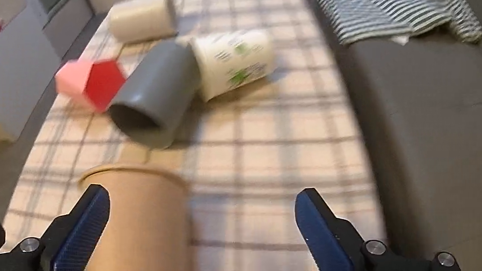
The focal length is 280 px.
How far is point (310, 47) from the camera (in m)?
0.335
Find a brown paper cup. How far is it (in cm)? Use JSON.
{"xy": [139, 233], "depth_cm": 15.6}
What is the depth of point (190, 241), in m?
0.210
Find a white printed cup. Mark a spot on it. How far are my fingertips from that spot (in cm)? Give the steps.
Where the fingertips would meet: pixel (206, 191), depth ≈ 12.9 cm
White printed cup: pixel (233, 67), depth ≈ 27.3 cm
Forward = object depth - fingertip depth = 27.3 - 12.9 = 14.4 cm
Right of the fingertips ≈ 2.8 cm
Down from the fingertips ≈ -8.4 cm
Distance = √(forward² + right² + down²) = √(14.4² + 2.8² + (-8.4)²) = 16.9 cm
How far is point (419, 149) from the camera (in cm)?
40.6
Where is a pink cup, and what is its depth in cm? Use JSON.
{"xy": [89, 82], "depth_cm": 29.5}
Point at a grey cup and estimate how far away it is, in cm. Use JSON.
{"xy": [154, 100], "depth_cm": 24.3}
